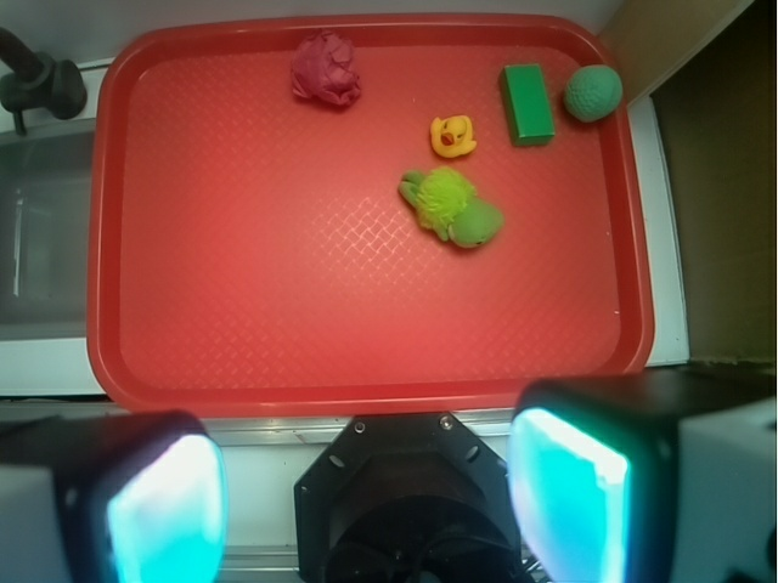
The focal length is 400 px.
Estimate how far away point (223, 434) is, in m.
0.300
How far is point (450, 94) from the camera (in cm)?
31.6
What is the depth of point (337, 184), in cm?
30.8
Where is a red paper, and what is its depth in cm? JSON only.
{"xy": [326, 68], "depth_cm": 29.7}
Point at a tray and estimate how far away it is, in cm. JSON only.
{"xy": [244, 305], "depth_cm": 29.8}
